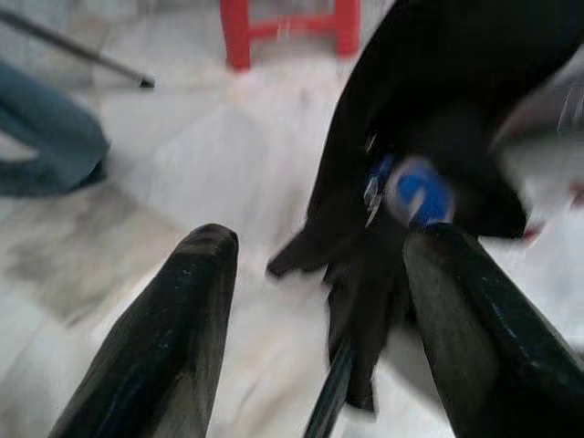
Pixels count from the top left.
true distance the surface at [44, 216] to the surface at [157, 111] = 35 cm
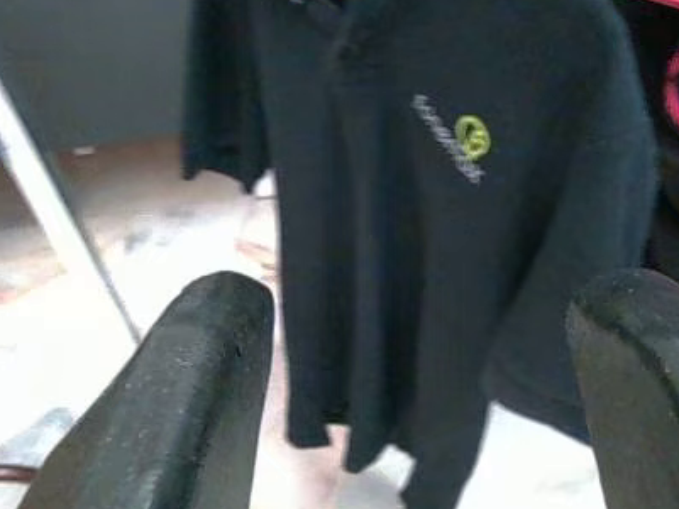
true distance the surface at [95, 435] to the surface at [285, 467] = 84 cm
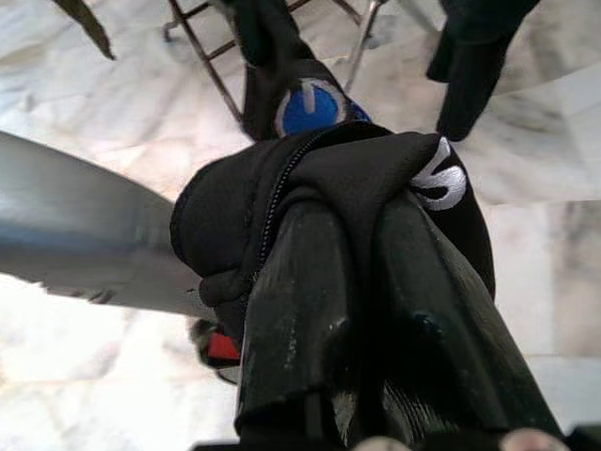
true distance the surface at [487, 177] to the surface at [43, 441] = 105 cm
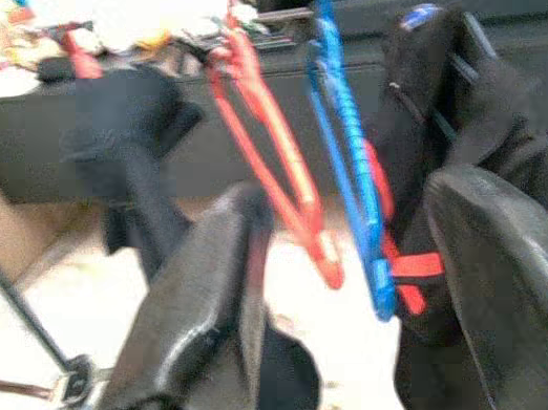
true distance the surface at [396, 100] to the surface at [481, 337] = 25 cm
